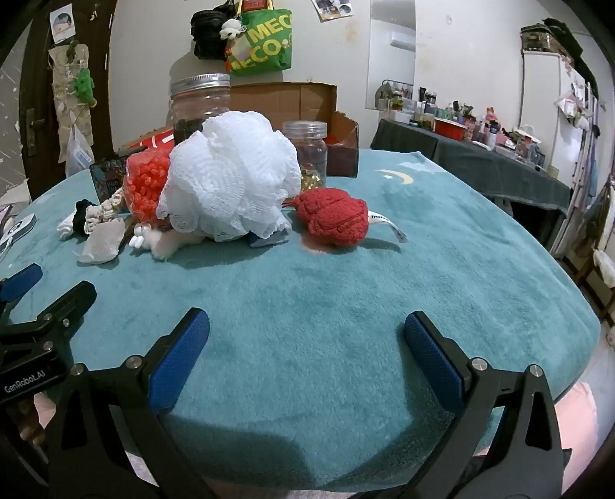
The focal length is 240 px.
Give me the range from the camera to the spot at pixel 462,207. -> Approximately 24.1 cm.
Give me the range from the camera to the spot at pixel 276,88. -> Approximately 43.3 cm.
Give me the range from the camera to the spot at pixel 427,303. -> Approximately 12.0 cm.
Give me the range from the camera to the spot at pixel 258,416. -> Approximately 7.0 cm.
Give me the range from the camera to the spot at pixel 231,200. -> Approximately 11.9 cm.
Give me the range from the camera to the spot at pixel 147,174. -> Approximately 13.3 cm.
